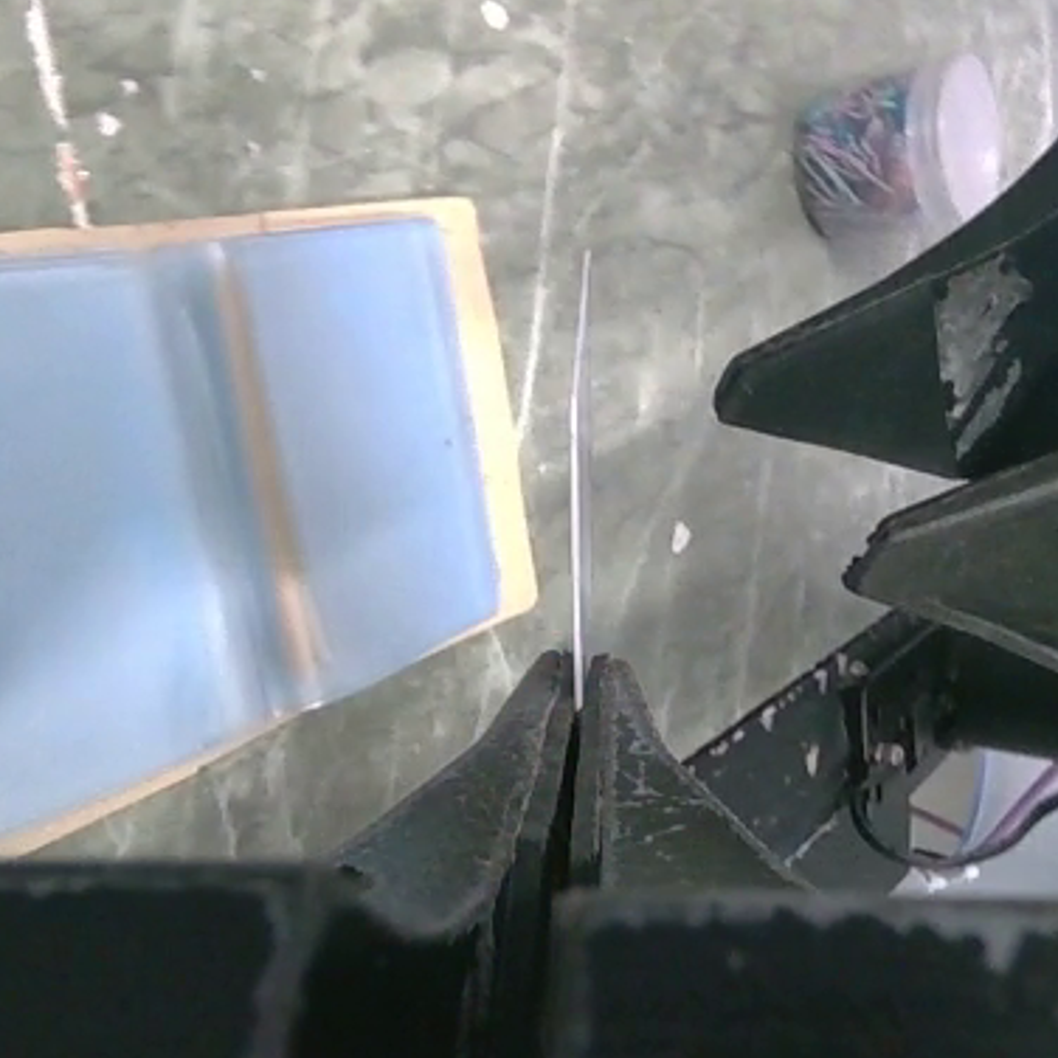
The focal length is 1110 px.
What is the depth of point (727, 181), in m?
0.36
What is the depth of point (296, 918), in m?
0.03
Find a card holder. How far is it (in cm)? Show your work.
Position in the image: (189, 476)
Edges: (98, 238), (146, 787)
Span in pixels = sqrt((146 - 98)^2 + (787 - 238)^2) = 551 px
Real span: about 10.4 cm
Depth = focal length * real span / span in pixels = 1110 * 10.4 / 551 = 21.0 cm
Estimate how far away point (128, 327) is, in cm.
20.3
